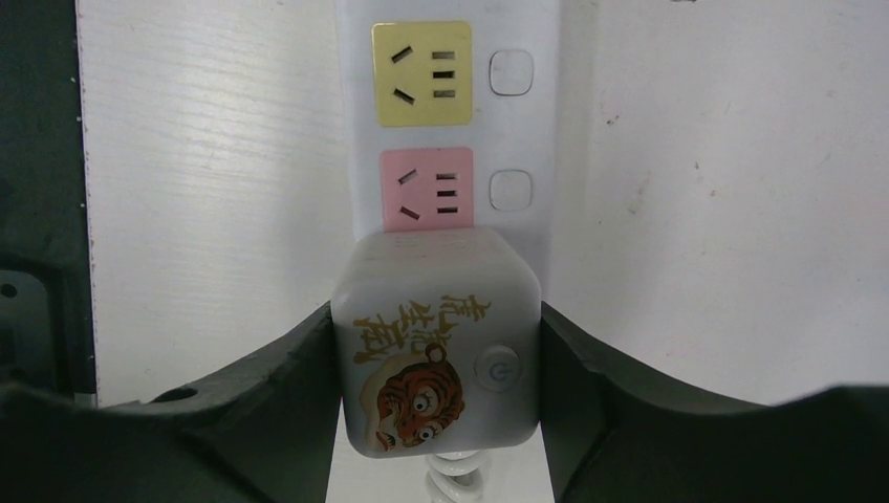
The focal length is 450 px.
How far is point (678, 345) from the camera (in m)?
0.230
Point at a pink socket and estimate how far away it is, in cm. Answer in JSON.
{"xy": [426, 189], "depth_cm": 16.3}
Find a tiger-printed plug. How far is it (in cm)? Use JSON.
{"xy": [437, 314], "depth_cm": 11.4}
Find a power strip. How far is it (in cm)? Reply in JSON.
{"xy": [524, 131], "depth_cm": 16.2}
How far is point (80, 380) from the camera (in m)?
0.212
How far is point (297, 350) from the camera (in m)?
0.099
